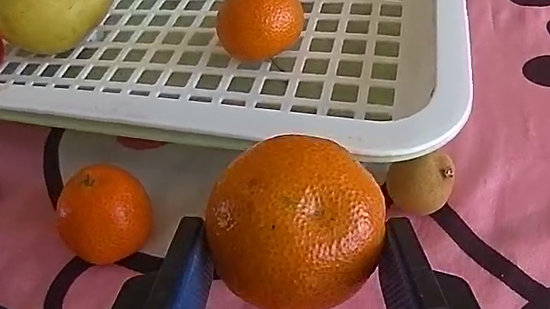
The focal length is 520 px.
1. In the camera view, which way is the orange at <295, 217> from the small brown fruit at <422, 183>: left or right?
left
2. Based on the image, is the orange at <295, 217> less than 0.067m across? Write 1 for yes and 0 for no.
1
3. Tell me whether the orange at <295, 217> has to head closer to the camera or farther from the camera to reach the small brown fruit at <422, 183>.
farther
